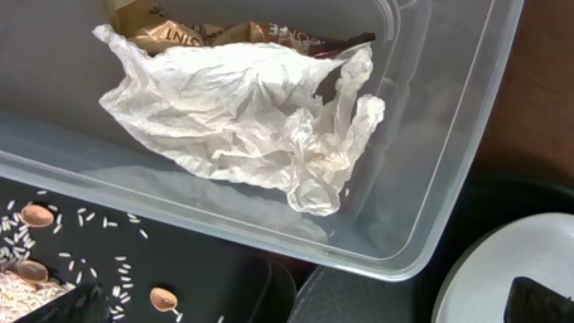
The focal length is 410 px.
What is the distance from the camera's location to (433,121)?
224 mm

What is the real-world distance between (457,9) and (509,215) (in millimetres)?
176

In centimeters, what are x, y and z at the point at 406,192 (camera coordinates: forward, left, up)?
(22.3, -6.6, -1.7)

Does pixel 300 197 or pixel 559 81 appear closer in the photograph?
pixel 300 197

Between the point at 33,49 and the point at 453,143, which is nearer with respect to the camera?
the point at 453,143

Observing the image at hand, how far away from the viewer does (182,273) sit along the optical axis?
27.8cm

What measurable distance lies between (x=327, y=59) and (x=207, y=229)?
4.89 inches

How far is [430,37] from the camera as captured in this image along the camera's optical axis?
10.37 inches

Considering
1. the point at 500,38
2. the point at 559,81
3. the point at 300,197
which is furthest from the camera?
the point at 559,81

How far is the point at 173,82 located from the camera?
23.6 cm

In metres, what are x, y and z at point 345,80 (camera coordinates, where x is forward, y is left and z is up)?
(0.264, -0.038, 0.053)

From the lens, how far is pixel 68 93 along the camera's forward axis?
10.10 inches

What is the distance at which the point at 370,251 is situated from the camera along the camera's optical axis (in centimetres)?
21.0

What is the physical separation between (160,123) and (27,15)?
4.00 inches

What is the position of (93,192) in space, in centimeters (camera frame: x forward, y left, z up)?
(16.8, 7.7, -1.2)

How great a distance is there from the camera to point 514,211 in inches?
12.49

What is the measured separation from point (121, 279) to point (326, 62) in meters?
0.190

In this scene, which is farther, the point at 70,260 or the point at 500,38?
the point at 70,260

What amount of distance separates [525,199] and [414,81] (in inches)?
5.55

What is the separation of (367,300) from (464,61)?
0.188m

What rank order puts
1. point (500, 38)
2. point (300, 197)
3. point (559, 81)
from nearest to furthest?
point (500, 38), point (300, 197), point (559, 81)

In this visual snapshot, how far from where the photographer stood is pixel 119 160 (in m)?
0.257

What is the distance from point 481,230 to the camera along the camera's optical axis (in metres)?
0.315
